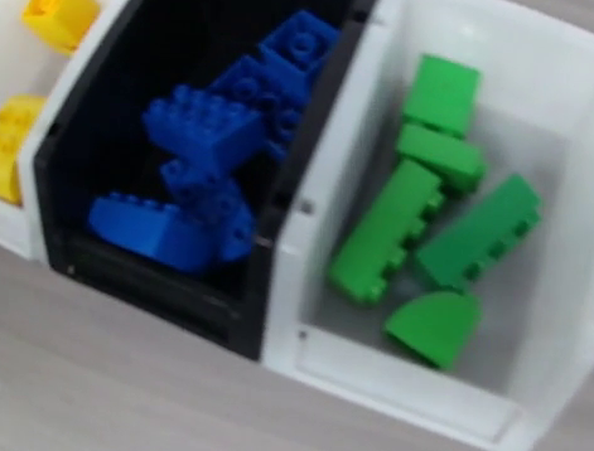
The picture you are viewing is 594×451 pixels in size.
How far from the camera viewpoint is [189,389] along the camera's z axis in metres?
0.248

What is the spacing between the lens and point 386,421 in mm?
231

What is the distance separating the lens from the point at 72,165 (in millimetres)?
227

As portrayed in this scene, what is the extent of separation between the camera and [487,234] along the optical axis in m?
0.217

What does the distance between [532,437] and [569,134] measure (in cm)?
16.4

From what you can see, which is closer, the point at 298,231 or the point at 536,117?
the point at 298,231

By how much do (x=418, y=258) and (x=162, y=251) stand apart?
10.7 centimetres

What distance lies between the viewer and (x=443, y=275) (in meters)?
0.214

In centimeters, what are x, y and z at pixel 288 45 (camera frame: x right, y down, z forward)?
(-0.4, -9.4, 26.4)

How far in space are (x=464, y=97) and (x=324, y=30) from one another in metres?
0.076

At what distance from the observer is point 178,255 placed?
22.1 cm

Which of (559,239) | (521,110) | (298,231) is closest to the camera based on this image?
(298,231)

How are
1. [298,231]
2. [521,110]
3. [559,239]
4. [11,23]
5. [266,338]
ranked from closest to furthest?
[298,231] → [266,338] → [559,239] → [521,110] → [11,23]

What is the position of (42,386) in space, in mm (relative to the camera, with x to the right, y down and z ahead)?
(-142, 87, 259)

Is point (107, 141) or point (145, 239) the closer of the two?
point (145, 239)

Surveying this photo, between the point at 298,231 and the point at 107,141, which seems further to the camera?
the point at 107,141

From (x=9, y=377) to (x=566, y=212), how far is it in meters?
0.312

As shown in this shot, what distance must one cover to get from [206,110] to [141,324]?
11.3 centimetres

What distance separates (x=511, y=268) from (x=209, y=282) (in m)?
0.146

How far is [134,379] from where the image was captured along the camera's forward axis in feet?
0.833

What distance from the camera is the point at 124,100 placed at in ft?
0.815

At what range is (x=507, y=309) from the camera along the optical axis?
0.239 meters

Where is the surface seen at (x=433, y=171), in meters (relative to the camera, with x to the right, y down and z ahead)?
(0.062, -0.025, 0.237)
